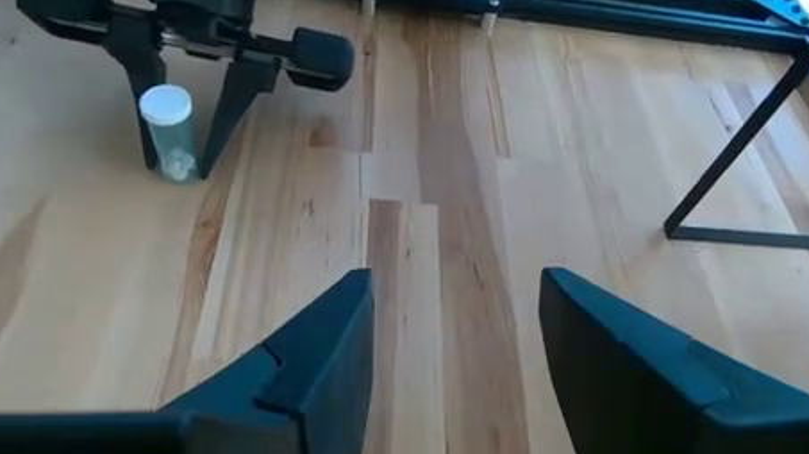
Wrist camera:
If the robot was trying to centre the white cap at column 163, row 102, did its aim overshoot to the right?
yes
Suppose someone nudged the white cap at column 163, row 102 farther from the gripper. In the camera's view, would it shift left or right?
left
